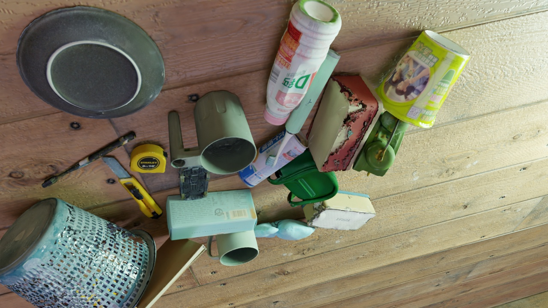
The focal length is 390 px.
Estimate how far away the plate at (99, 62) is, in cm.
51.5
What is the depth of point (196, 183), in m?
0.71
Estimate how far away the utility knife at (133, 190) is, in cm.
72.6
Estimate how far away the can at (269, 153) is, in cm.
71.6
